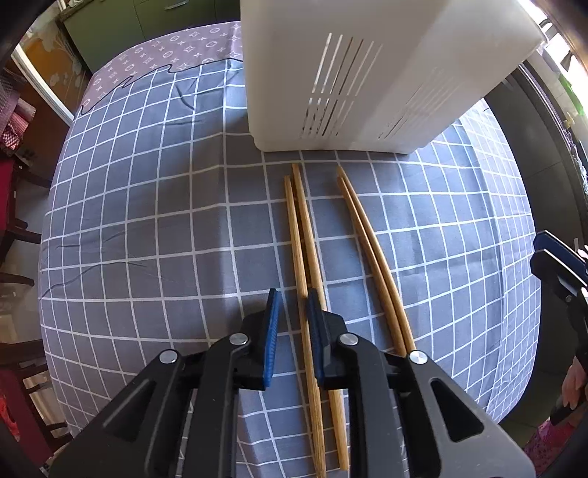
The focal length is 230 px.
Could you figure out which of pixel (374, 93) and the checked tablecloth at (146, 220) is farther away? the checked tablecloth at (146, 220)
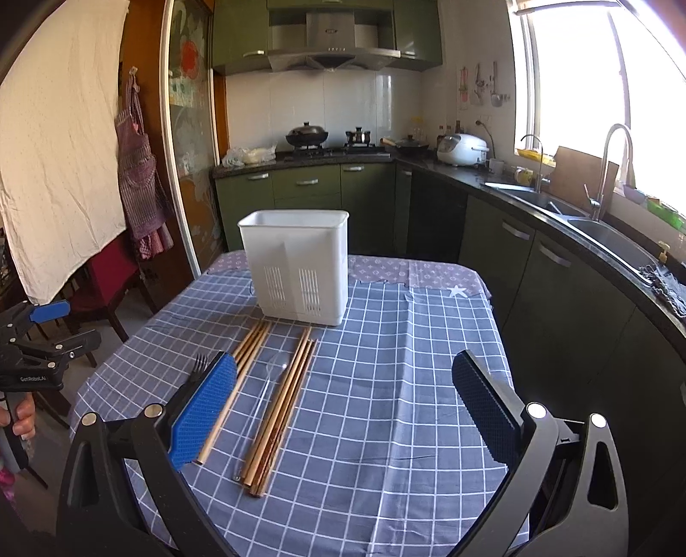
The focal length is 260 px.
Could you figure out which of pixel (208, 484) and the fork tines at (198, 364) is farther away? the fork tines at (198, 364)
